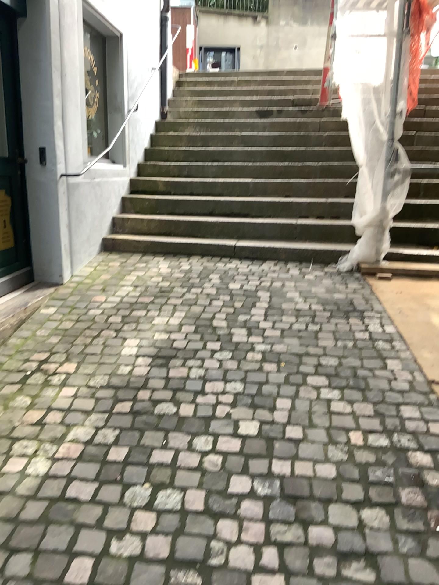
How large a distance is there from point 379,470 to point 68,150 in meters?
3.10

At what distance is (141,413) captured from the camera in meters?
2.22

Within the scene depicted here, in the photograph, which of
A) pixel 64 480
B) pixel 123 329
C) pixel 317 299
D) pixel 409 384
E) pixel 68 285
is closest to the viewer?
pixel 64 480

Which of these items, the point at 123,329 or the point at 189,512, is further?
the point at 123,329

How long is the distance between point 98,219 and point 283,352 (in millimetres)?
2380

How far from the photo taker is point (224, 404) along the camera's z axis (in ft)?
7.50

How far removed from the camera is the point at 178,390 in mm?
2395

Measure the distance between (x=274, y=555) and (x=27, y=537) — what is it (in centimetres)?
81

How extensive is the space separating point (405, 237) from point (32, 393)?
3.36 m

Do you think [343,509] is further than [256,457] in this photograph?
No

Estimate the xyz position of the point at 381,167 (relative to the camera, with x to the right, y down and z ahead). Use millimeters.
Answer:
(1530, -1118, 4570)

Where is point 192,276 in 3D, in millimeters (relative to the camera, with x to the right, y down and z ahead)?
(-209, -75, 3844)

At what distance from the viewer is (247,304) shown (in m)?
3.35

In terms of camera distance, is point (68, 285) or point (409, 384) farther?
point (68, 285)

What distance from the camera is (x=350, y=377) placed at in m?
2.48

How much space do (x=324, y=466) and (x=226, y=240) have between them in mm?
2905

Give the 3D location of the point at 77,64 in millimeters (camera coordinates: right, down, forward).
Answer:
(-1077, -1700, 3729)

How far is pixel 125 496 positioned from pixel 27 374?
3.50ft

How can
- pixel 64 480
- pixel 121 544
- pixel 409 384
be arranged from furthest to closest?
pixel 409 384, pixel 64 480, pixel 121 544

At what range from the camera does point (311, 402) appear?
2293mm

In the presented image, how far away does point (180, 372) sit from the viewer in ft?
8.36

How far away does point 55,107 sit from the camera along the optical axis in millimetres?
3510

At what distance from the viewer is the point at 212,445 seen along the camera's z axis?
6.63 ft
